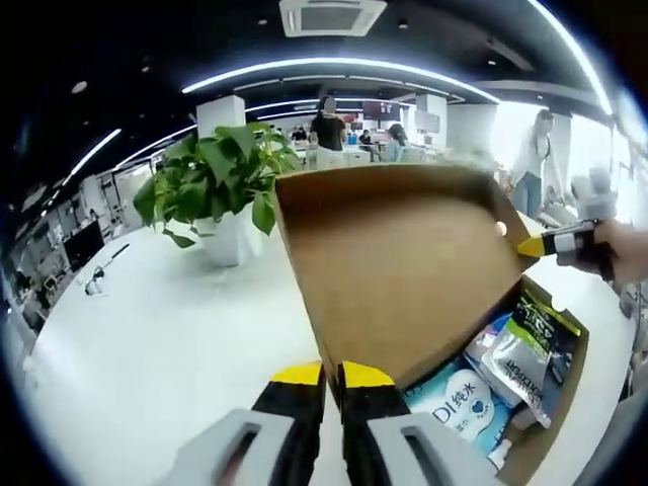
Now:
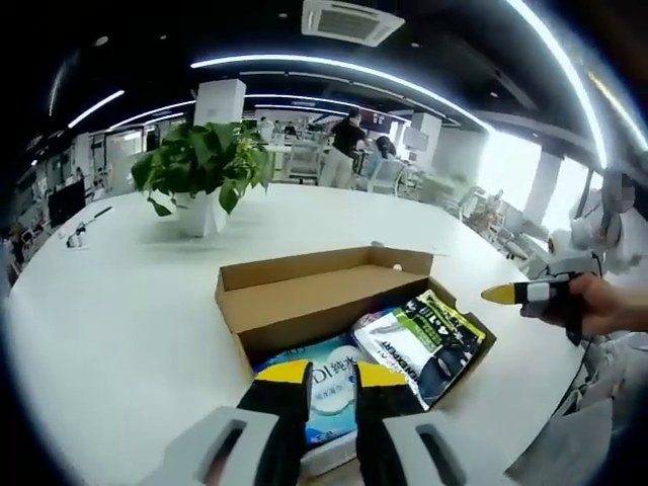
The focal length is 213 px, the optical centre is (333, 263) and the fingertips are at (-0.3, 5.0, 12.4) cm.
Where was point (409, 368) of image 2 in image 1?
[532, 385]
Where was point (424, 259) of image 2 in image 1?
[513, 255]
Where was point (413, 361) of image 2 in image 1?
[535, 377]
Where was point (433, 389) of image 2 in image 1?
[551, 400]
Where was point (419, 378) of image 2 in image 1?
[541, 392]
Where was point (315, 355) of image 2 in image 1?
[431, 390]
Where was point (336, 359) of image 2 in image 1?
[455, 390]
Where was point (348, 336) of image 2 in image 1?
[462, 359]
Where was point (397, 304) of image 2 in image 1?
[504, 313]
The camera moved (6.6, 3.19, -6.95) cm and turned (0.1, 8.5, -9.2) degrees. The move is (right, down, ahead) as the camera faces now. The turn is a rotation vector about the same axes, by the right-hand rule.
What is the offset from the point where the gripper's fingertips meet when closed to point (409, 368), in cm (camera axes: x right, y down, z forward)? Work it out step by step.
Same point in image 1: (532, 385)
Lens distortion: too large to triangulate
Depth ≈ 19.6 cm
Right of the camera ≈ 8.0 cm
Down from the camera ≈ 11.1 cm
From the fingertips = (right, down, depth) - fingertips = (8.0, 11.1, 19.6) - (-0.3, 5.0, 12.4) = (8.3, 6.1, 7.2) cm
Between the fingers? no
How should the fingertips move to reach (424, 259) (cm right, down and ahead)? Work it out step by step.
Same point in image 1: (513, 255)
Lens distortion: too large to triangulate
Depth ≈ 33.5 cm
Right of the camera ≈ 15.3 cm
Down from the camera ≈ -0.7 cm
From the fingertips = (right, down, depth) - fingertips = (15.3, -0.7, 33.5) - (-0.3, 5.0, 12.4) = (15.6, -5.7, 21.1) cm
Between the fingers? no
